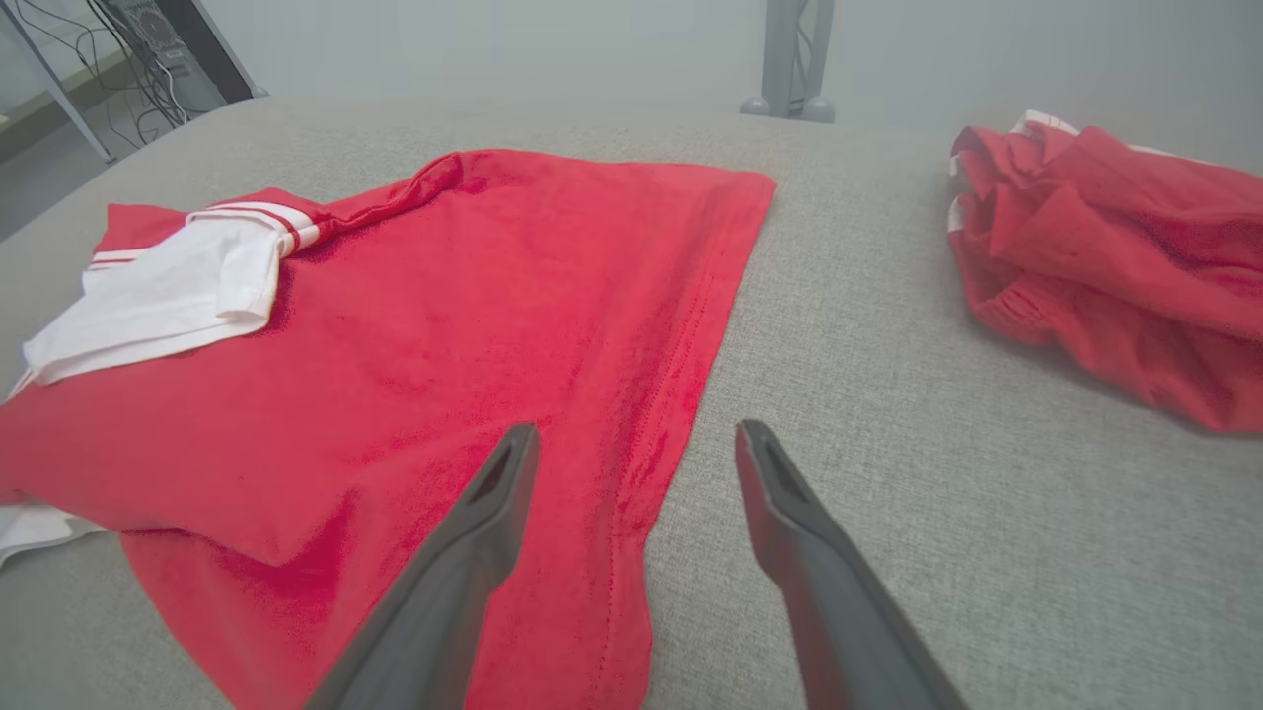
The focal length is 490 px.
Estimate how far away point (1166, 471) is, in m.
0.156
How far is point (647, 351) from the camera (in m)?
0.201
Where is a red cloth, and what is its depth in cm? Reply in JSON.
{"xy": [1107, 230], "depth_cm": 14.8}
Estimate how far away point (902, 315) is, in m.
0.204
